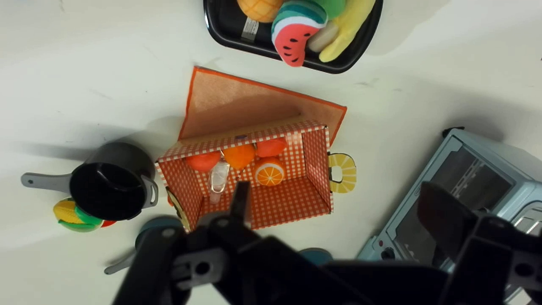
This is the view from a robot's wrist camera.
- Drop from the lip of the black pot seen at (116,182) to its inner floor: 75 millimeters
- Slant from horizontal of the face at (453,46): 0 degrees
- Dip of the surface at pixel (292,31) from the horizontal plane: 40 degrees
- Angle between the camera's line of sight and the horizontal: 58 degrees
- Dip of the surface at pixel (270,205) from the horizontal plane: 80 degrees
